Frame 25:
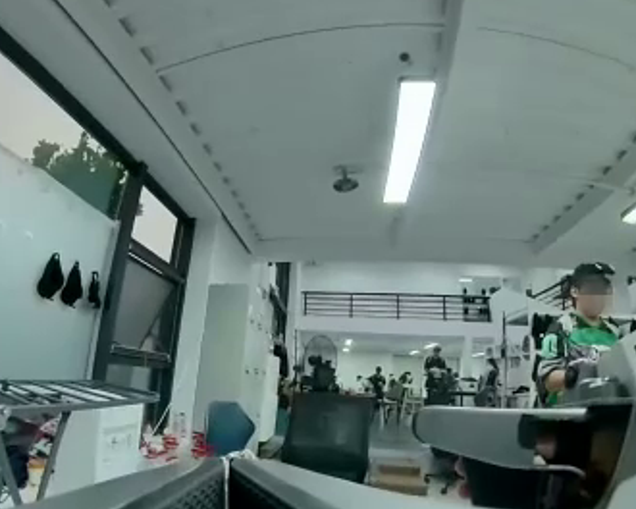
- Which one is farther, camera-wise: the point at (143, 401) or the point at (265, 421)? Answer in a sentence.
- The point at (265, 421) is deeper.
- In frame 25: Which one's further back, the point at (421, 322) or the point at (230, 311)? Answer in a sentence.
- It would be the point at (421, 322).
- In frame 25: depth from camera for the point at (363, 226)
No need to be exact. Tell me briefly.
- Somewhere near 3.7 m.
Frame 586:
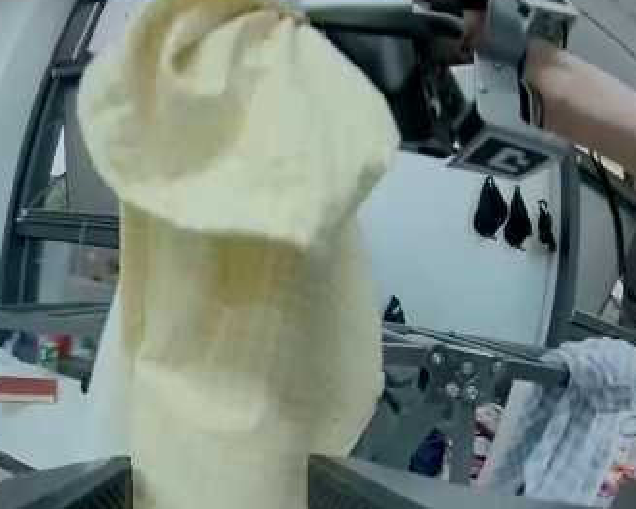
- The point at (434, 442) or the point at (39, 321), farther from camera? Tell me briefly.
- The point at (434, 442), I'd say.
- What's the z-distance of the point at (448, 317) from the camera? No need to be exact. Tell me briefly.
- 1.2 m, roughly.
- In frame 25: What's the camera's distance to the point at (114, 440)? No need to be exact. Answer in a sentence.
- Its depth is about 0.9 m.
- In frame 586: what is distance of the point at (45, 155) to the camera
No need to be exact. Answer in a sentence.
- The point at (45, 155) sits about 1.0 m away.
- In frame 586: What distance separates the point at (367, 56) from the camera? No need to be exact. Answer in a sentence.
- It's 0.2 m away.
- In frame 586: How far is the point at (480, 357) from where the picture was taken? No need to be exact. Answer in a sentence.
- The point at (480, 357) sits about 0.3 m away.
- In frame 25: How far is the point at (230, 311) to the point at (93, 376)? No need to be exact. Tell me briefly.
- Estimated: 1.3 m.
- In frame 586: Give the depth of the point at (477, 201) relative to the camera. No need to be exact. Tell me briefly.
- 1.3 m.
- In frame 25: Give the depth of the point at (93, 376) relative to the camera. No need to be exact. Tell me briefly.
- Looks like 1.4 m.
